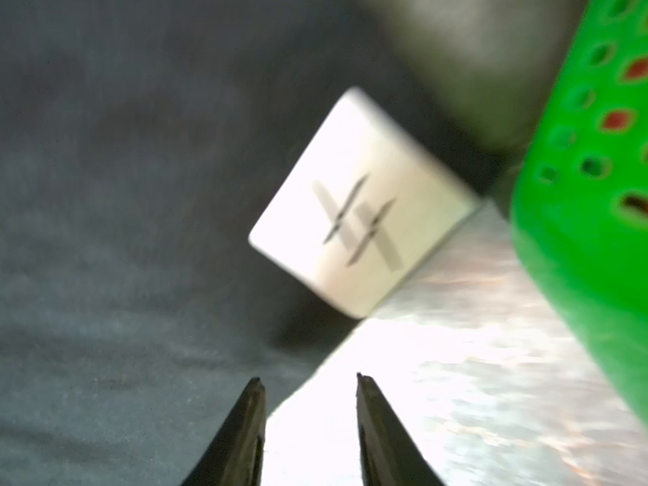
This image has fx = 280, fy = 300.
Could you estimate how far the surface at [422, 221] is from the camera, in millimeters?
103mm
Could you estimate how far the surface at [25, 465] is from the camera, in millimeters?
151mm
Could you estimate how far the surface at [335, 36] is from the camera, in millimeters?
79mm
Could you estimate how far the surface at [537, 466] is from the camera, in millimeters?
164mm
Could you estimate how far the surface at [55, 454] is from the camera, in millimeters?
147mm
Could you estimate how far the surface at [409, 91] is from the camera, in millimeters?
86mm
